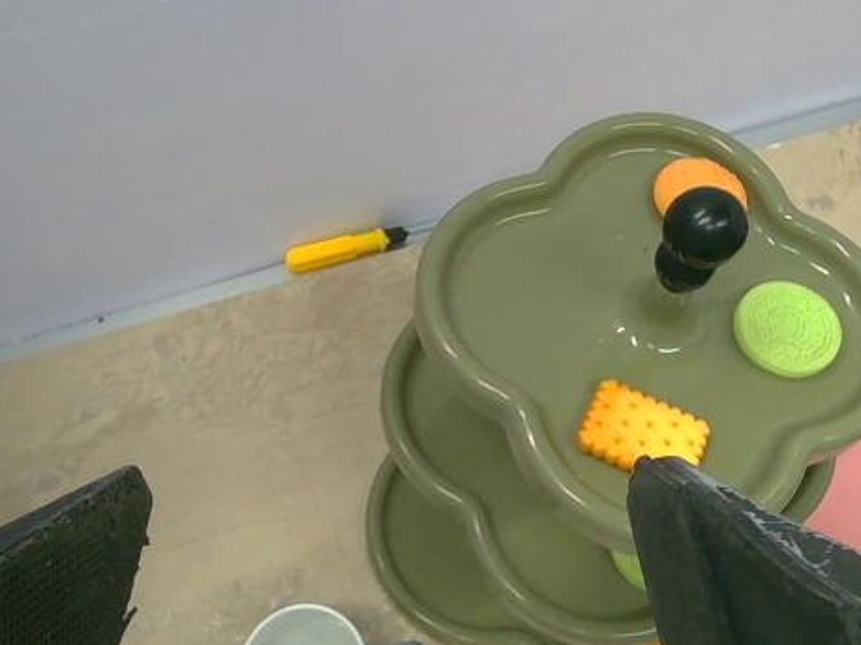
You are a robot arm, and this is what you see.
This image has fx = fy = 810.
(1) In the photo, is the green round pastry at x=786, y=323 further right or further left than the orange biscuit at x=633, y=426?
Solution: Right
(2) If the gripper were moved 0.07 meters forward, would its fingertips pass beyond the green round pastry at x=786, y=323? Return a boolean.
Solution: False
